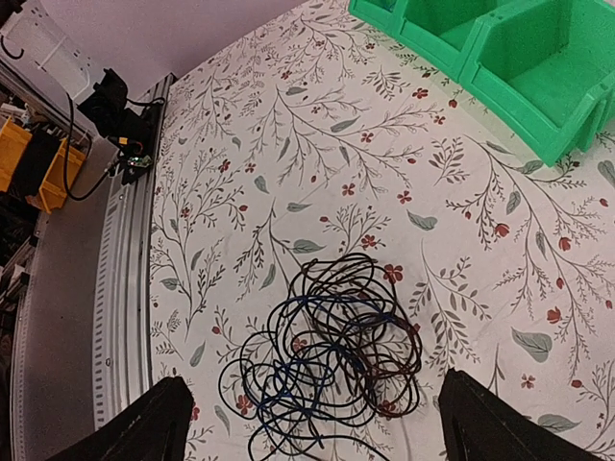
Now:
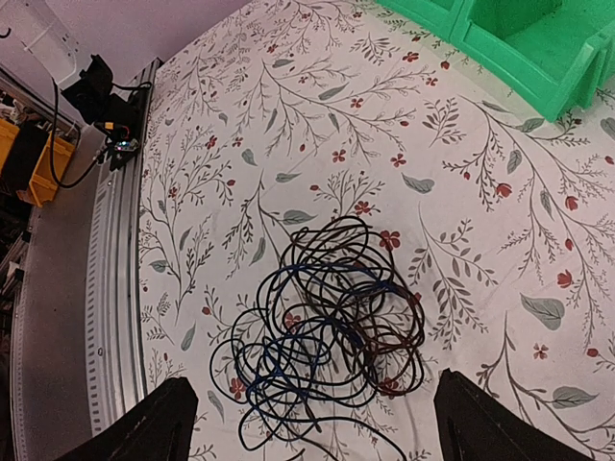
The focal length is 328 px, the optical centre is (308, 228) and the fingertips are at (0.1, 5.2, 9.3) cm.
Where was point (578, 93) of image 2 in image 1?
[577, 139]
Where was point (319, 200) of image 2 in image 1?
[328, 231]
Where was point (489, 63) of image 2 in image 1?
[494, 106]
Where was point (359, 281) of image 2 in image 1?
[363, 312]
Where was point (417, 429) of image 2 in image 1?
[411, 448]
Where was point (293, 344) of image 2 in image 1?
[299, 366]
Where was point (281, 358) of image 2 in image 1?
[287, 379]
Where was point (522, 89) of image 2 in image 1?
[524, 134]
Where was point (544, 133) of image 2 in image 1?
[543, 175]
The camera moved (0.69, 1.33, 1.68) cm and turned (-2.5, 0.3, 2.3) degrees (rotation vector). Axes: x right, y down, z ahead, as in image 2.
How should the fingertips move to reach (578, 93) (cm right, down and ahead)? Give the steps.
Match in image 1: (577, 139)
Lens distortion: too large to triangulate
Depth by eye ≈ 17.6 cm
Right of the camera ≈ 20.5 cm
Down from the camera ≈ -10.3 cm
Offset = (right, down, depth) − fingertips = (20.5, -10.3, 17.6) − (0.1, 5.2, 9.3) = (20.4, -15.5, 8.3) cm
Would closing now pinch that exact spot? no
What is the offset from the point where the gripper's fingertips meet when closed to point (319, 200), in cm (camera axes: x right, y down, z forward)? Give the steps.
Match in image 1: (328, 231)
Lens distortion: small
With the camera's turn undone = (328, 231) rotated by (2.5, -0.3, -2.3) degrees = (326, 216)
Shift in y = 216 − 200 = 16 px
Pixels from centre = 216 − 228 = -12 px
Depth = (focal length × move down − pixels from centre × move ahead) / shift = (328 × 1.33 − (-12) × 1.68) / 16 = (436.24 − (-20.16)) / 16 = 456.4 / 16 = 28.5 cm
Right of the camera = (x − centre x) × depth / focal length = (319 − 308) × 28.5 / 328 = 1.0 cm
Down from the camera = (y − centre y) × depth / focal length = (200 − 228) × 28.5 / 328 = -2.4 cm
Offset = (right, down, depth) − fingertips = (1.0, -2.4, 28.5) − (0.1, 5.2, 9.3) = (0.9, -7.6, 19.2) cm
Would closing now pinch that exact spot? no
